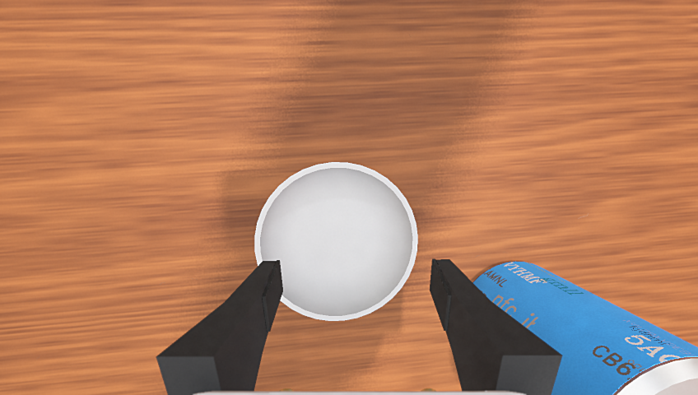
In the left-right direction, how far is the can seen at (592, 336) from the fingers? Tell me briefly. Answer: About 97 mm to the right.
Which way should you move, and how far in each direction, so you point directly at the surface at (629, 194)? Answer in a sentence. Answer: 186 mm to the right and 10 mm up should do it.
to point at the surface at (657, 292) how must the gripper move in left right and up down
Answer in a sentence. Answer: 216 mm to the right and 59 mm down should do it.
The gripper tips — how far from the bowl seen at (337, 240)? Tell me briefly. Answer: 53 mm in a straight line.
